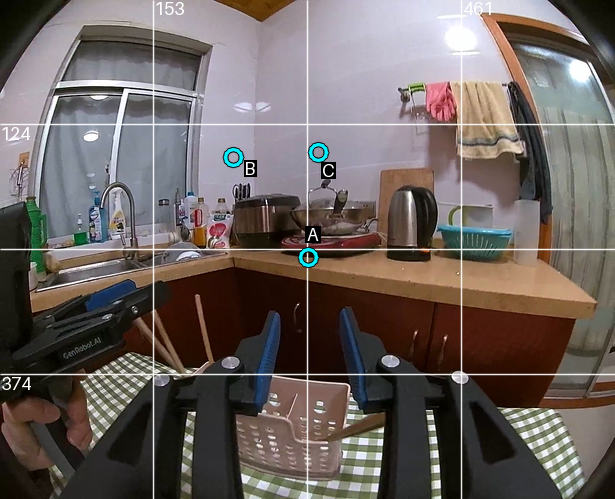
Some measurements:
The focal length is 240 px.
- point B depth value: 145.6 centimeters
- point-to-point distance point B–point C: 61.6 centimeters
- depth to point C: 124.1 centimeters
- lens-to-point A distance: 79.4 centimeters
